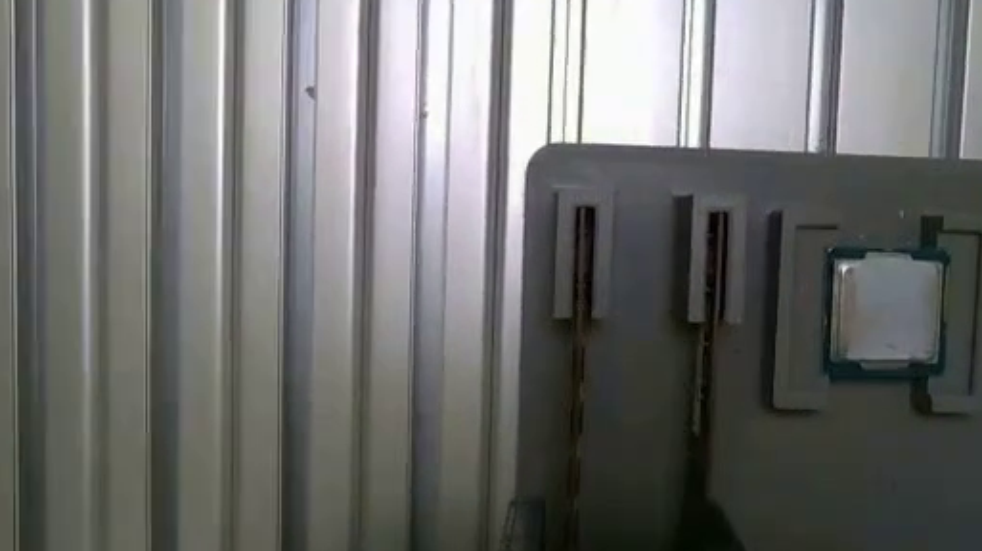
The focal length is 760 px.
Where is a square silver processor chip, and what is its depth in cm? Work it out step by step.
Pixel: (887, 307)
Endpoints: (884, 368), (888, 252)
Apparent span = √((888 − 884)² + (368 − 252)²) = 116 px
Actual span ≈ 3.4 cm
Distance from the camera = focal length × actual span / apparent span = 760 × 3.4 / 116 = 22.3 cm
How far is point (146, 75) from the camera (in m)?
0.223
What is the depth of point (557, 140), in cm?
22.7
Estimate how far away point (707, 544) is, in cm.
13.0
